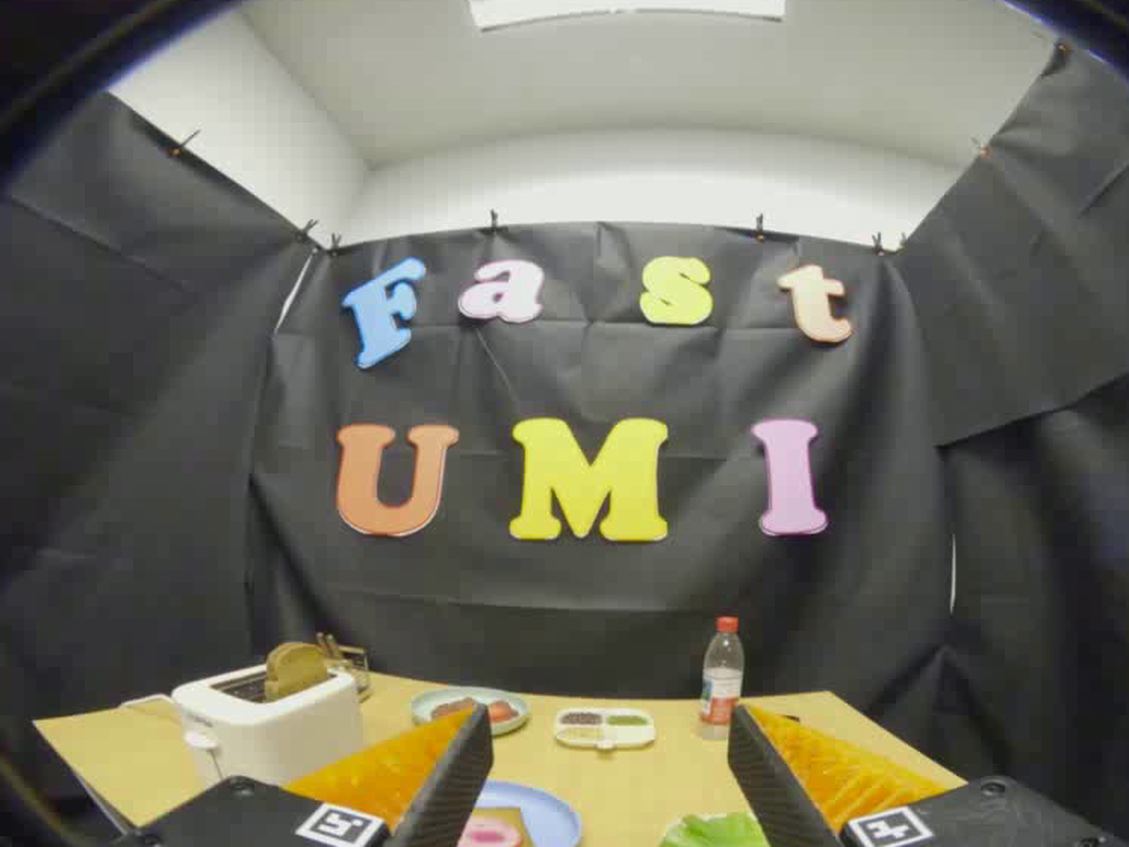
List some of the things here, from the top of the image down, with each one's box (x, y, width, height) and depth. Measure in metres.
1. black curtain: [253, 224, 696, 523]; 1.163 m
2. colorful foam letter: [640, 256, 73, 69]; 1.182 m
3. colorful foam letter: [342, 257, 85, 112]; 1.169 m
4. colorful foam letter: [459, 260, 86, 64]; 1.185 m
5. colorful foam letter: [778, 265, 74, 78]; 1.156 m
6. colorful foam letter: [510, 419, 157, 122]; 1.116 m
7. colorful foam letter: [751, 419, 78, 118]; 1.073 m
8. colorful foam letter: [336, 424, 123, 113]; 1.103 m
9. plastic bottle: [699, 617, 46, 123]; 0.682 m
10. white divided sauce dish: [552, 706, 103, 44]; 0.699 m

